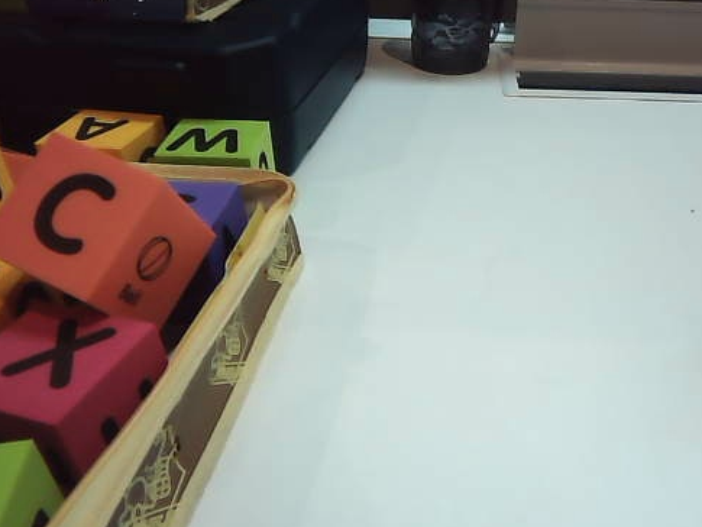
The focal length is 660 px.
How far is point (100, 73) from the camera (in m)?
0.385
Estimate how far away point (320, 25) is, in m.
0.462
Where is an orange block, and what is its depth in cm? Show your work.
Pixel: (87, 223)
Edge pixels: (69, 294), (133, 167)
Apparent size = √((133 − 69)² + (294 − 167)²) = 142 px
Real size ≈ 5.0 cm
Depth = focal length × real size ÷ apparent size = 660 × 5.0 ÷ 142 = 23.2 cm
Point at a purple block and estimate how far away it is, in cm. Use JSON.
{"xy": [216, 201], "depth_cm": 30.7}
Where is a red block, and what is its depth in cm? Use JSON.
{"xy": [58, 382], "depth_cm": 21.1}
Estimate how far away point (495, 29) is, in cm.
65.0
